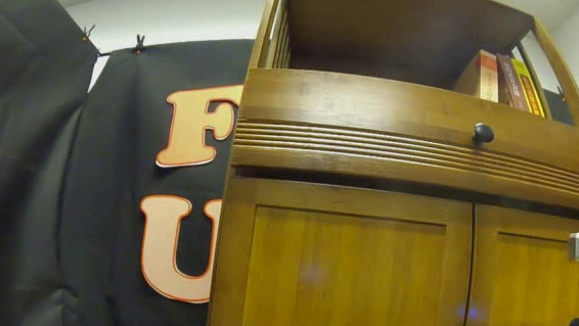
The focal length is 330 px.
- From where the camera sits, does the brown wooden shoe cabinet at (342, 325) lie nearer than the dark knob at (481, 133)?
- Yes.
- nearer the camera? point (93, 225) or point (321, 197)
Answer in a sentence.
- Between point (93, 225) and point (321, 197), the one more in the foreground is point (321, 197).
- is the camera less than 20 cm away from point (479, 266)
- No.
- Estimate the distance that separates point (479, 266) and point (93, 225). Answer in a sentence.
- Measured in 3D, the distance from point (479, 266) to point (93, 225) is 97.3 cm.
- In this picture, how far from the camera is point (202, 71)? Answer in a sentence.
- The camera depth at point (202, 71) is 106.5 cm.
